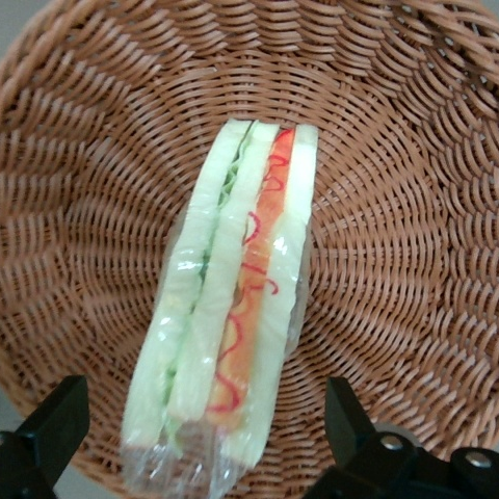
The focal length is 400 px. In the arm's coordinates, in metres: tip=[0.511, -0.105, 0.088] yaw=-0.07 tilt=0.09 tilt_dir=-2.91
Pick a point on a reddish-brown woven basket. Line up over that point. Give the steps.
Reddish-brown woven basket: at (445, 208)
Spot straight below the gripper: (210, 384)
Offset right in the image ~ 0.119 m
Offset up in the image ~ 0.064 m
Image right, in the arm's axes = (cos(yaw), sin(yaw)) = (cos(-0.07), sin(-0.07)) = (0.998, -0.070)
Image up, in the arm's axes = (-sin(yaw), cos(yaw)) = (0.070, 0.998)
Move = offset right * image right + offset up * image up = 0.119 * (0.998, -0.070) + 0.064 * (0.070, 0.998) = (0.123, 0.056) m
Target = tip + move = (0.511, -0.105) + (0.123, 0.056) = (0.634, -0.049) m
Length of the move = sqrt(0.123**2 + 0.056**2) = 0.135 m
Lined up before moving (within 0.02 m)? 0.135 >= 0.02, so no
